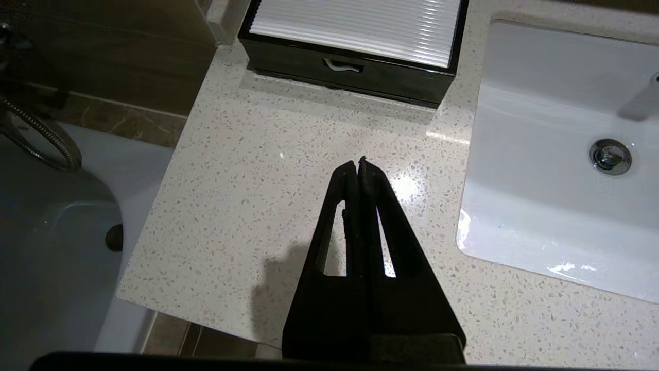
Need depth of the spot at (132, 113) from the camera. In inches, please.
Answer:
Approx. 27.8 inches
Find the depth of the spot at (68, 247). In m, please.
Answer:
Approx. 0.657 metres
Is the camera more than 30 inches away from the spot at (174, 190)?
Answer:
Nope
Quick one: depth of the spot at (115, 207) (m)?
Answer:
Approx. 0.644 metres
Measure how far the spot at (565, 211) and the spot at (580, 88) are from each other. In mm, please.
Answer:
Approx. 177 millimetres
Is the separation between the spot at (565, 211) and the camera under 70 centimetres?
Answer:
Yep
